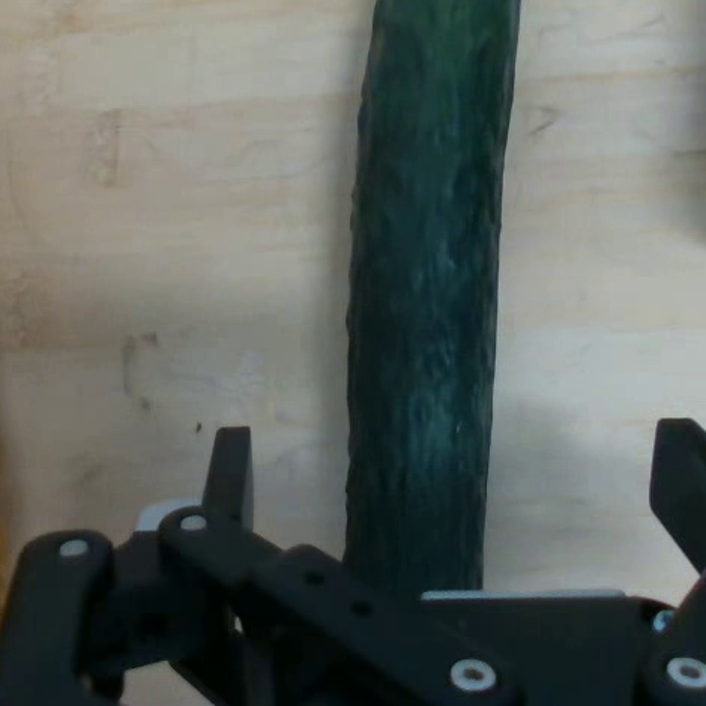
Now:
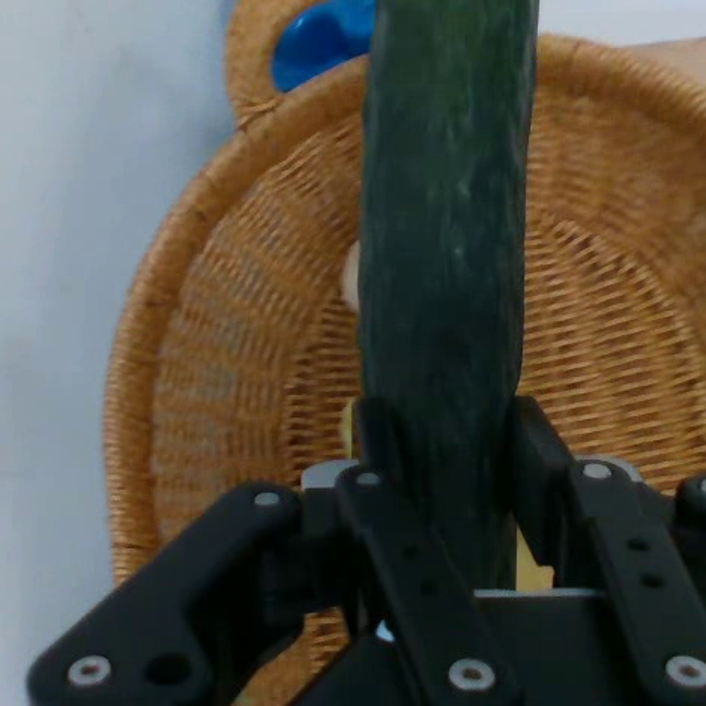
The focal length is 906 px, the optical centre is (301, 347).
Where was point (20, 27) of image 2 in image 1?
out of view
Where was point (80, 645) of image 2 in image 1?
on the gripper
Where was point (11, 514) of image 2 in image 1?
out of view
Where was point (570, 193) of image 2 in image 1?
out of view
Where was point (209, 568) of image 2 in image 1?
on the gripper
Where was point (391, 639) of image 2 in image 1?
on the gripper
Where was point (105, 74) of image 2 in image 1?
out of view
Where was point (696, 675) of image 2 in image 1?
on the gripper
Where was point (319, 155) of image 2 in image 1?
out of view
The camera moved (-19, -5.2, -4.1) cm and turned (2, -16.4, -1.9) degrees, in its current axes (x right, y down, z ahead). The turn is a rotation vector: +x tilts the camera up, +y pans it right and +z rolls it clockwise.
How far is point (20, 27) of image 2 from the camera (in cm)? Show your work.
Same point in image 1: out of view, so can't triangulate
Estimated depth ≈ 45.4 cm
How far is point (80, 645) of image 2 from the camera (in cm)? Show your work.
Same point in image 1: it moves with the camera, so can't triangulate
Estimated depth ≈ 10.8 cm
